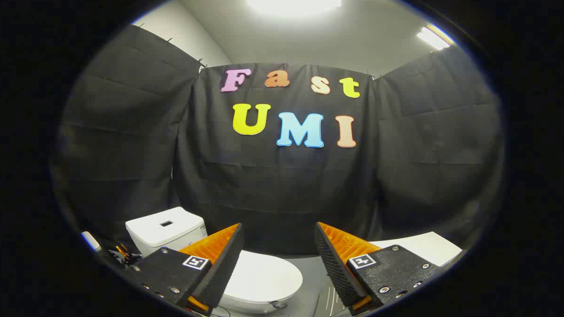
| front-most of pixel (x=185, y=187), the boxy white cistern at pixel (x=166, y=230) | The boxy white cistern at pixel (x=166, y=230). |
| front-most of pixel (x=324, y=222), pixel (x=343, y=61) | Pixel (x=324, y=222). |
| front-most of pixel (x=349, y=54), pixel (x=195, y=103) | Pixel (x=195, y=103). |
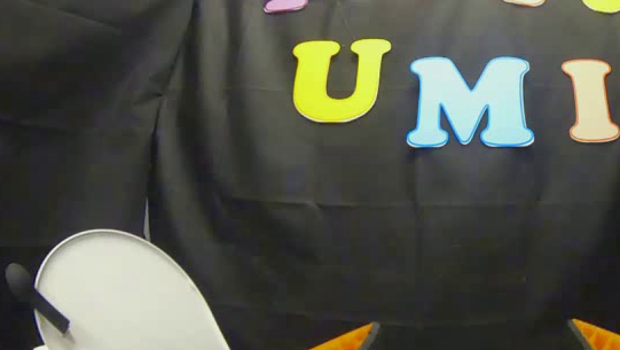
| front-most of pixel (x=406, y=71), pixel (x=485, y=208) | Pixel (x=485, y=208). |
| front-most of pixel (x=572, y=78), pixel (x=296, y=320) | Pixel (x=572, y=78). |
